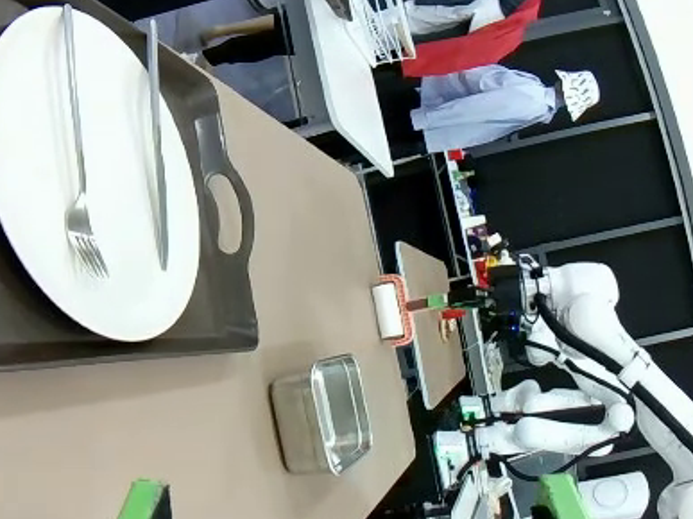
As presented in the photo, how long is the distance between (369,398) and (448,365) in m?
1.71

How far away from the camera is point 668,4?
4.11 meters

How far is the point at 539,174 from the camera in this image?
4816 mm

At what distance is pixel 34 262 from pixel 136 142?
0.621 ft

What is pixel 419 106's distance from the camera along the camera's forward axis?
339.2 cm

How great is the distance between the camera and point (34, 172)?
0.38 metres

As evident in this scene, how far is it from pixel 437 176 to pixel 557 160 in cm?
95.4

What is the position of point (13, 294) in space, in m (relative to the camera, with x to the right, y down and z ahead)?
(-0.201, 0.018, 0.357)

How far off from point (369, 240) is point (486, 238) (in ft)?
12.75

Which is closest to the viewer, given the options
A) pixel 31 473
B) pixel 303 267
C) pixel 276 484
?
pixel 31 473

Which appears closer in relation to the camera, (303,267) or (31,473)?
(31,473)

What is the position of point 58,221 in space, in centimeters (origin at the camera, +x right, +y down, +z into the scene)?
(-18.9, -2.8, 39.9)

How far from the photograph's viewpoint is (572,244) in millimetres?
4690

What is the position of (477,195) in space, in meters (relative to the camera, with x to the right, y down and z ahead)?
(1.015, -0.503, 4.994)

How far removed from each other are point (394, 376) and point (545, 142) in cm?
397.5

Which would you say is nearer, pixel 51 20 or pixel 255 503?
pixel 51 20

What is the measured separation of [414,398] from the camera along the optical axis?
222.0 cm

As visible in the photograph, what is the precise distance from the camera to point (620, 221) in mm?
4573

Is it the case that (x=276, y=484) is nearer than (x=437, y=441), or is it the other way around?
(x=276, y=484)

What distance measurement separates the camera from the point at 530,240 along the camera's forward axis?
4.83 m

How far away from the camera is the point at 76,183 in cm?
42.8

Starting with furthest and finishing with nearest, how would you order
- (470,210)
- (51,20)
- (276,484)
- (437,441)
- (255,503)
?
(470,210)
(437,441)
(276,484)
(255,503)
(51,20)

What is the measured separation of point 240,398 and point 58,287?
0.28m
